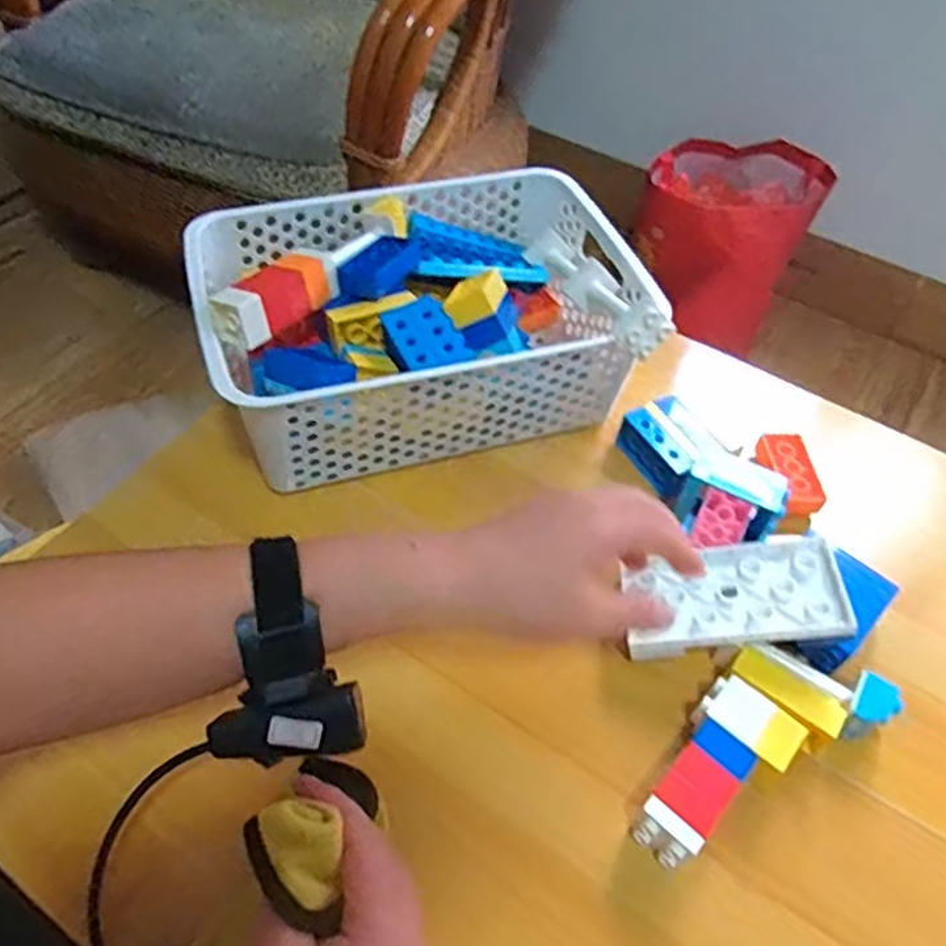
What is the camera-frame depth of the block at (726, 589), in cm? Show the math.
Edge pixels: (625, 637), (853, 610)
Real size parallel to the image plane ~ 14.2 cm
Size in the image = sqrt((853 - 625)**2 + (637 - 610)**2) = 230 px
Focal length ~ 800 px
Distance = focal length * real size / size in the image = 800 * 14.2 / 230 = 49.4 cm
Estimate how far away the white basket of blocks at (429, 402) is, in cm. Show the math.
Edge pixels: (206, 371), (652, 275)
Real size parallel to the image plane ~ 34.0 cm
Size in the image = sqrt((652 - 206)**2 + (371 - 275)**2) = 456 px
Distance = focal length * real size / size in the image = 800 * 34.0 / 456 = 59.6 cm
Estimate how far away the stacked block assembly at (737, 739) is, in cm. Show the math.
Edge pixels: (811, 666), (635, 841)
Real size parallel to the image plane ~ 13.7 cm
Size in the image = sqrt((811 - 635)**2 + (841 - 666)**2) = 248 px
Distance = focal length * real size / size in the image = 800 * 13.7 / 248 = 44.2 cm
